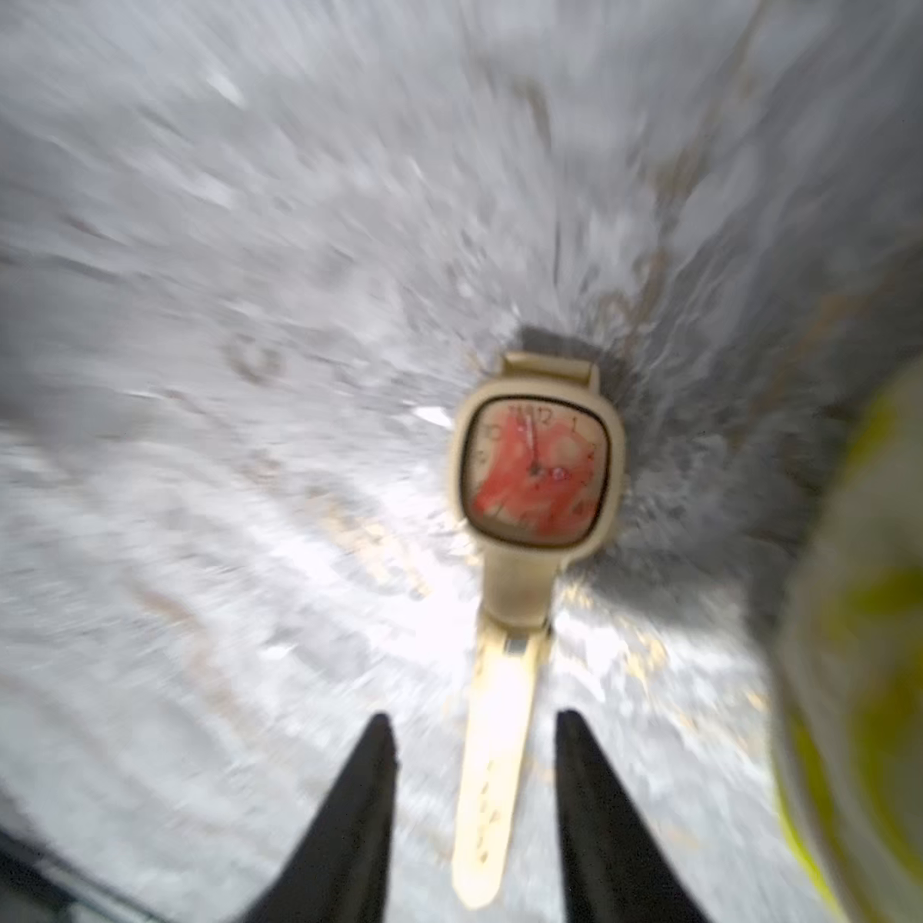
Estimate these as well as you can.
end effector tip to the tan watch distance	5.5 centimeters
